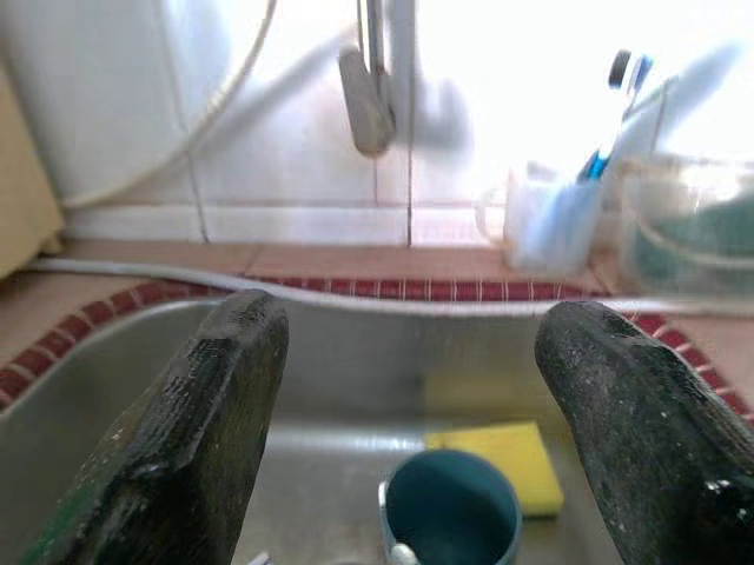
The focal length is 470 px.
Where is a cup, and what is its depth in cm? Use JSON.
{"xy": [450, 511], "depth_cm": 30.6}
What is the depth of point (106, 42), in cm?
36.9
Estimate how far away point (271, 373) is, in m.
0.089
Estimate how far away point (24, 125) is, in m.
0.377
